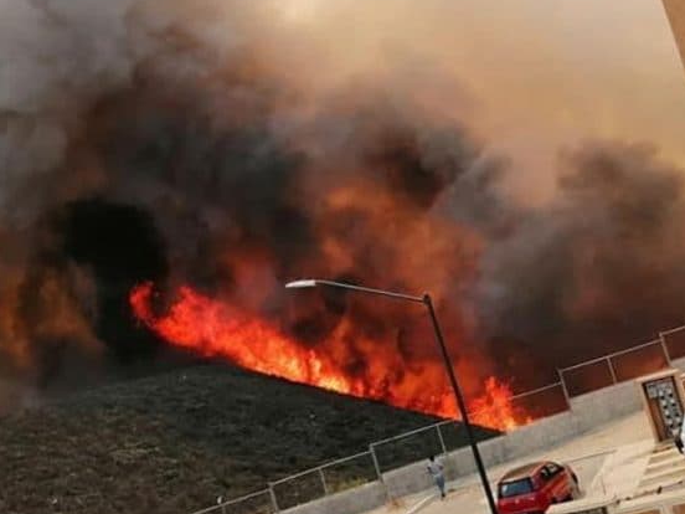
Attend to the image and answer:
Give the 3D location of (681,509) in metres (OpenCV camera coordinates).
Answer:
(4.70, 3.50, 14.61)

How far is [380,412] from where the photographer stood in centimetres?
4360

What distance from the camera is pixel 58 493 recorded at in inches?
1508

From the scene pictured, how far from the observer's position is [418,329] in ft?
156

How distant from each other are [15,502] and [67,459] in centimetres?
317

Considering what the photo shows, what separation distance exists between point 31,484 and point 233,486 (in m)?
7.92

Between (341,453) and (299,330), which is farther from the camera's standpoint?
(299,330)

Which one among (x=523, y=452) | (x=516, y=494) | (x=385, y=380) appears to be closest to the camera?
(x=516, y=494)

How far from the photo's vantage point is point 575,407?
3266 cm

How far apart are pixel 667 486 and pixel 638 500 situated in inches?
151

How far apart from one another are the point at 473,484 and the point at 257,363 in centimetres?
2262

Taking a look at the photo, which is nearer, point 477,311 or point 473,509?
point 473,509

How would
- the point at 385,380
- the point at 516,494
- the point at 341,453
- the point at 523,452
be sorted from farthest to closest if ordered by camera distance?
the point at 385,380 → the point at 341,453 → the point at 523,452 → the point at 516,494

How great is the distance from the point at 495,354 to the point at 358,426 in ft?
22.0

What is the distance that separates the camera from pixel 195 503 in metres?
36.6

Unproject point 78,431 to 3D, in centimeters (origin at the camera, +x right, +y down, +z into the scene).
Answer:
(-1068, 707, 4301)

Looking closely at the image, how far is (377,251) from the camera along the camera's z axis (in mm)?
48714

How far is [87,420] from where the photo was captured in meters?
43.9

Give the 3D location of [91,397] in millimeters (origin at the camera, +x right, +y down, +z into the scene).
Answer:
(-10967, 6156, 46377)

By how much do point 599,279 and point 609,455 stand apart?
18.2 metres

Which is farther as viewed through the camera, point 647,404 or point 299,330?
point 299,330

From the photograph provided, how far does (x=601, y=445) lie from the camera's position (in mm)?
28851

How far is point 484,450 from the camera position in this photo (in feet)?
104
